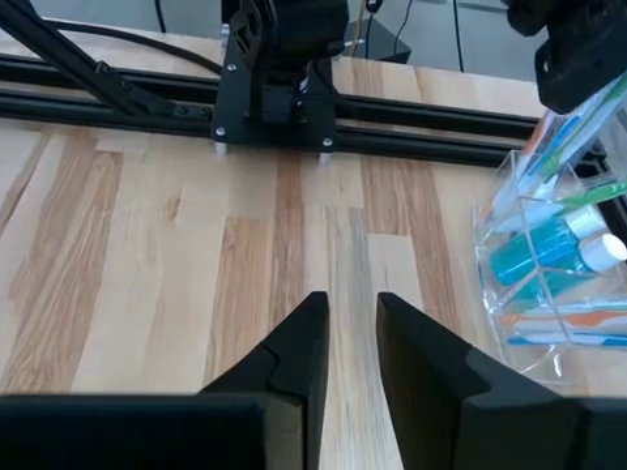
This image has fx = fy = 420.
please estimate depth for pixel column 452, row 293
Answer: 0.377 m
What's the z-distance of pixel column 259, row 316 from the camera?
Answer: 0.337 m
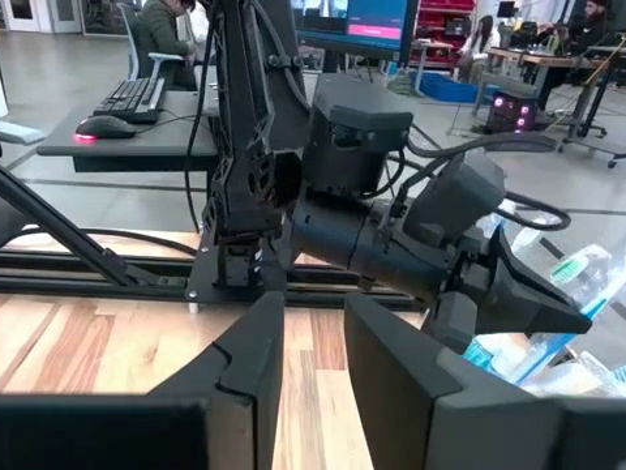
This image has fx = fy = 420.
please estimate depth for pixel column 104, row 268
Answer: 0.497 m
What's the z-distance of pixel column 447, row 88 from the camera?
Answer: 5.530 m
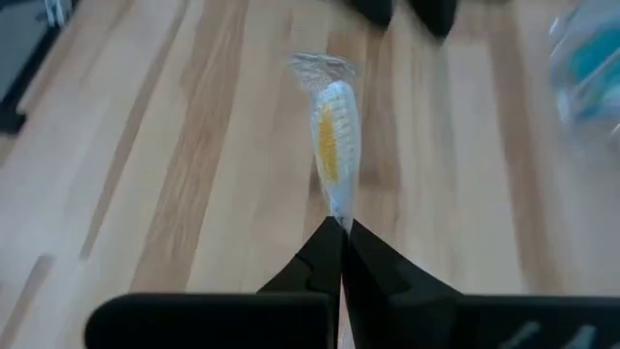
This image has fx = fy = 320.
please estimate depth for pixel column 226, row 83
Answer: 0.335 m
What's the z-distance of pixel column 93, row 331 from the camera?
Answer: 0.035 m
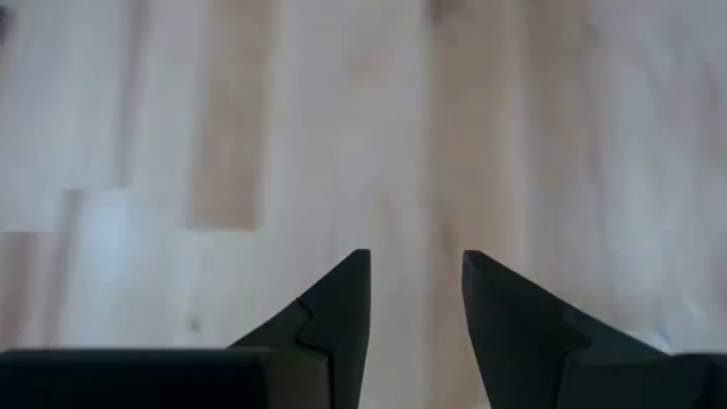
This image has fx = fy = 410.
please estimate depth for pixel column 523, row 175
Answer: 0.185 m
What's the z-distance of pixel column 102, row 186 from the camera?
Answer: 0.251 m
